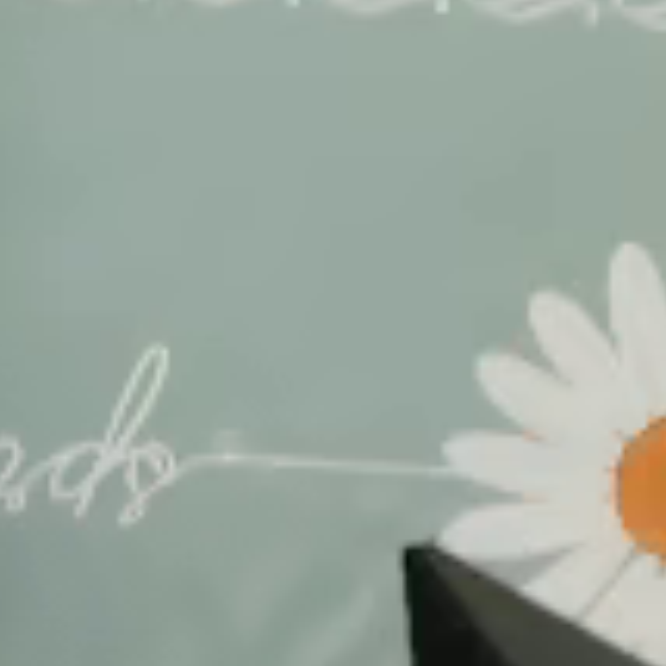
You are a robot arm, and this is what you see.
Query: From this vantage point, how far off is the spot at (364, 532)? [m] Leave out the unit.
Result: 0.356
Query: From this vantage point, how far off is the spot at (90, 538)? [m] Leave out the unit.
Result: 0.349
Query: From this vantage point, how far off is the spot at (600, 370)? [m] Leave out the unit.
Result: 0.360
Query: From this vantage point, how far off is the spot at (96, 245)? [m] Leave out the unit.
Result: 0.341
Query: From this vantage point, how far off is the spot at (426, 501)? [m] Leave out the unit.
Result: 0.358
Query: From this vantage point, how far off is the spot at (34, 613)? [m] Leave out the unit.
Result: 0.349
Query: I want to know how far the spot at (127, 407) is from the camera. [m] Leave out the unit.
Result: 0.346
Query: Give me the direct distance from the spot at (127, 407) to the spot at (600, 370). [m] Leave out the unit.
Result: 0.116
